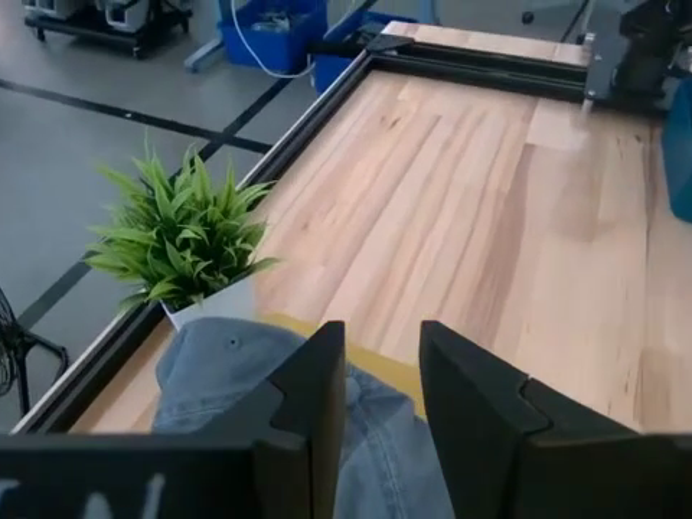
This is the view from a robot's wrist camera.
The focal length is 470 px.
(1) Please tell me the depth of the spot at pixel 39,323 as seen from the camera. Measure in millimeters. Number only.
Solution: 1542
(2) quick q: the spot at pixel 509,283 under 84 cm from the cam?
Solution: Yes
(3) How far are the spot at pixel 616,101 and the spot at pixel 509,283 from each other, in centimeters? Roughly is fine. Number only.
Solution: 37
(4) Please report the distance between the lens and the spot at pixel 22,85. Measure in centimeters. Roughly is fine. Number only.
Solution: 266
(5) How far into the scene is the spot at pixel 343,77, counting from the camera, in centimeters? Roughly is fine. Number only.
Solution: 69
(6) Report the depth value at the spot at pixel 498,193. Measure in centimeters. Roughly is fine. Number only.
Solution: 53
